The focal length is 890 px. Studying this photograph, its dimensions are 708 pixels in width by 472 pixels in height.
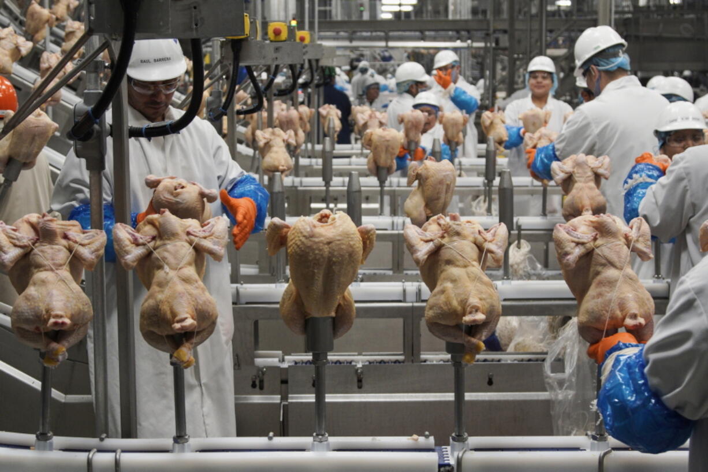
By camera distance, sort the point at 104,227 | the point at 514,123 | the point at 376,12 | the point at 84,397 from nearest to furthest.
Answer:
the point at 104,227 → the point at 84,397 → the point at 514,123 → the point at 376,12

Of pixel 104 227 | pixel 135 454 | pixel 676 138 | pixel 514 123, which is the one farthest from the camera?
pixel 514 123

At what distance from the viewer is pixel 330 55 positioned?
7.65 metres

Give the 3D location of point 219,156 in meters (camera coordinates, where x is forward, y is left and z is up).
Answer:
(2.95, 0.45, 0.26)

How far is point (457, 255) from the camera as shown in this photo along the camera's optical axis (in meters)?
1.98

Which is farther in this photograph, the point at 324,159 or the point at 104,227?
the point at 324,159

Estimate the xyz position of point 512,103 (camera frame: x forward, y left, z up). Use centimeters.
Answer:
(686, -122, 102)

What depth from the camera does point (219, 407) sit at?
2.84 m

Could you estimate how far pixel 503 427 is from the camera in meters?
3.15

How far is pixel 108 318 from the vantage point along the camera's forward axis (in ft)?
8.68

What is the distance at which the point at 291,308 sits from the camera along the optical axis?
1.91 meters

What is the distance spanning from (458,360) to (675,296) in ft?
1.88

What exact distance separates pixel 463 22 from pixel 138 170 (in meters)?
11.9

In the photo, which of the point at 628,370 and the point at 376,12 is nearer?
the point at 628,370

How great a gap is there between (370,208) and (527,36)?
297 inches

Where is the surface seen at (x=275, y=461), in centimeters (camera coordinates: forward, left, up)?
(181, 16, -46)

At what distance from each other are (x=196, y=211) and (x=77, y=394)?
4.41 feet

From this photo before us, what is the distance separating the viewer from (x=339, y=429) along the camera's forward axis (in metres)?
3.10

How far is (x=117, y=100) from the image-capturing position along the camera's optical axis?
6.43 ft

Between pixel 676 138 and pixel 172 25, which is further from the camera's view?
pixel 676 138

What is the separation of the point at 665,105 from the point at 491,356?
173cm

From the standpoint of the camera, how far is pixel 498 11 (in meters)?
17.3

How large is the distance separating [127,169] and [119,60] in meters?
0.37
